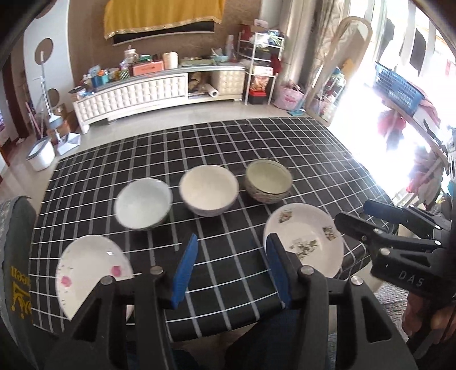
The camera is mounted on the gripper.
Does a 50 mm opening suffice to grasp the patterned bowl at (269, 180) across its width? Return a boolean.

false

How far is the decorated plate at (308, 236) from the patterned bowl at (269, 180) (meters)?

approx. 0.144 m

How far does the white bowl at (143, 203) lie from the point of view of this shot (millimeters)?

approx. 323 mm

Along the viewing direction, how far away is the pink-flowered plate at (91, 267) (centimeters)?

approx. 22.8 cm

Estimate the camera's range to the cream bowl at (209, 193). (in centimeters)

approx. 36.5 cm

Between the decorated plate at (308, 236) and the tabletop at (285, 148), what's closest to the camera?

the decorated plate

